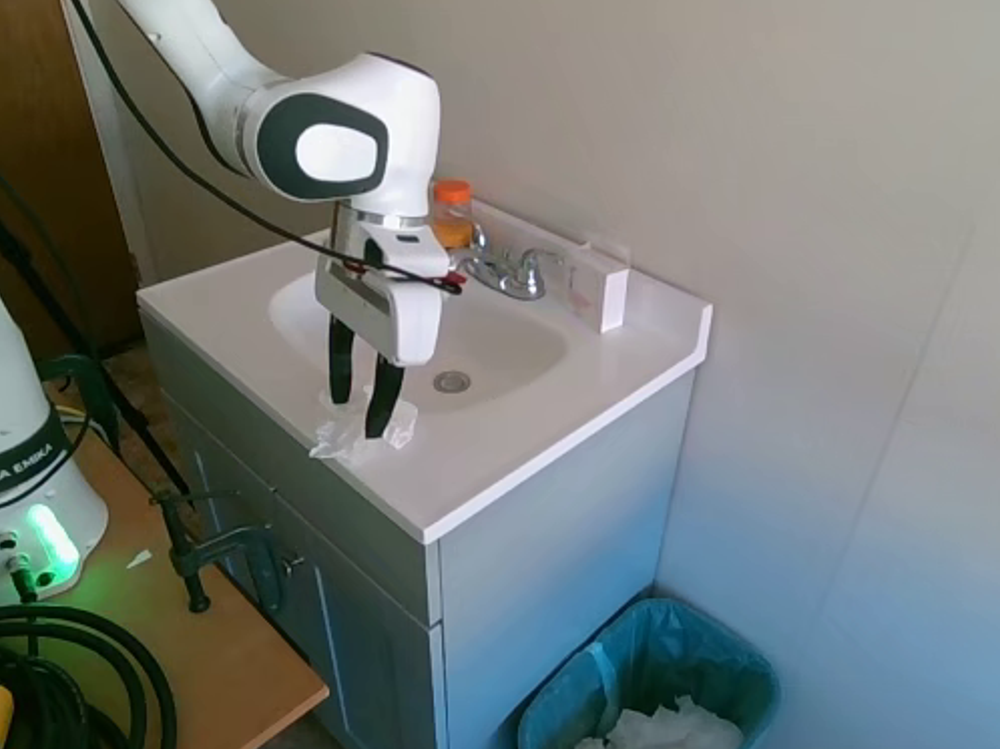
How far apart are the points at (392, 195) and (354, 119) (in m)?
0.08
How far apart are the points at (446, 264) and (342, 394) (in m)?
0.22
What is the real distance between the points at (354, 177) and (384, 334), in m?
0.14
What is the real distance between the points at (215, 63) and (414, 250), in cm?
23.0
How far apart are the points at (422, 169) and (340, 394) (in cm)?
26.6
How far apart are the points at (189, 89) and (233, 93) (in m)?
0.04
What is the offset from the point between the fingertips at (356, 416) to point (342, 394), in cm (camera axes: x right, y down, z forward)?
-2.1, -2.3, 2.6
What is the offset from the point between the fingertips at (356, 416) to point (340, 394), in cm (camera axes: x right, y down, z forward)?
-2.3, -2.3, 2.5
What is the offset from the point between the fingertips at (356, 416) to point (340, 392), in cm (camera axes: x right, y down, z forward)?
-2.2, -2.5, 2.4
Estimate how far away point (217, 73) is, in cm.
68.3
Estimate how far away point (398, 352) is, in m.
0.70
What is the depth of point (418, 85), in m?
0.68
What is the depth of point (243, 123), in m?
0.64
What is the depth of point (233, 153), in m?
0.68
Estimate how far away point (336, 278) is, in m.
0.80
